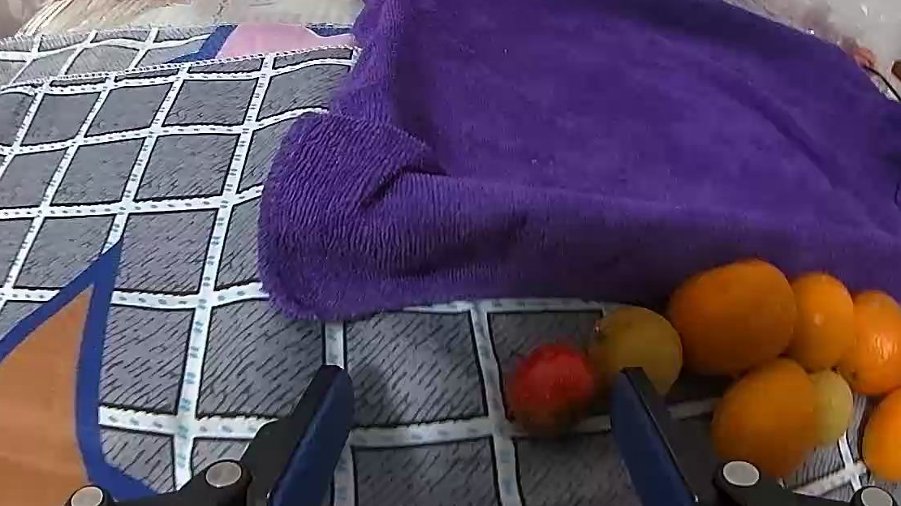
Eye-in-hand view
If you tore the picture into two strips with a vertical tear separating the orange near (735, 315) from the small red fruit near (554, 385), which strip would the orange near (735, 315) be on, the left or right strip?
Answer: Right
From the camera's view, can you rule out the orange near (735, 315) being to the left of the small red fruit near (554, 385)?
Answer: Yes
